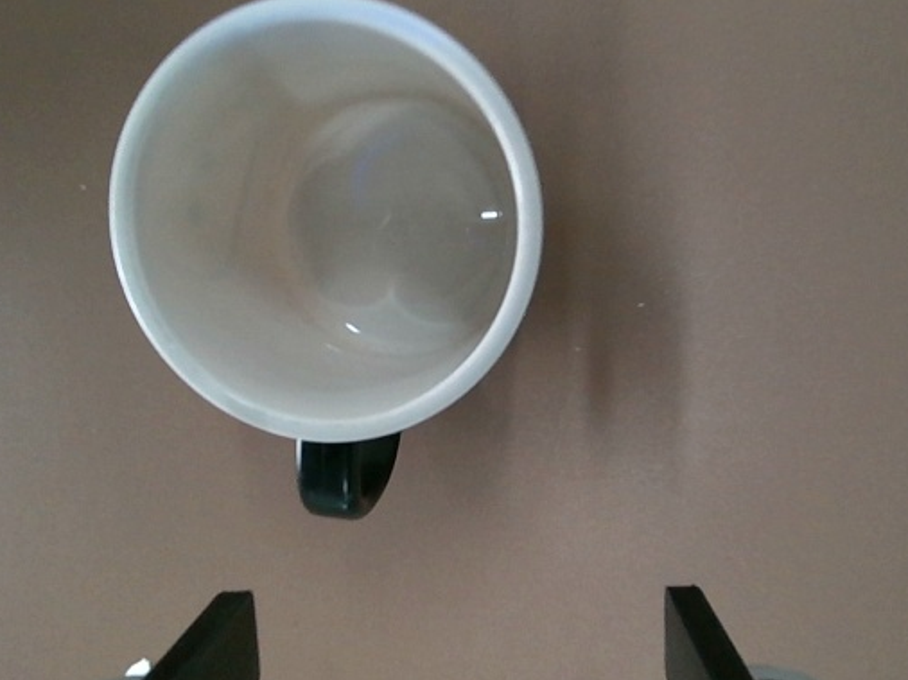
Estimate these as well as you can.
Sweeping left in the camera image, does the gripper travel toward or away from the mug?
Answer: toward
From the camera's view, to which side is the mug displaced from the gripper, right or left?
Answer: left
